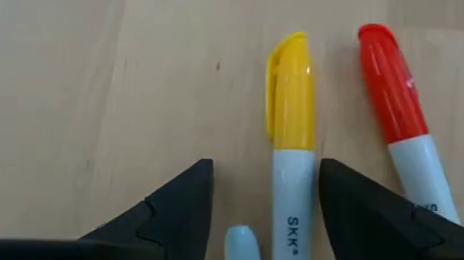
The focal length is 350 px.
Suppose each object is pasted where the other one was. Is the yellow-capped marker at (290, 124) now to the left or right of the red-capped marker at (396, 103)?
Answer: right
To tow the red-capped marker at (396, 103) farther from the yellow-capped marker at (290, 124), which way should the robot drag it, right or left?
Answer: right
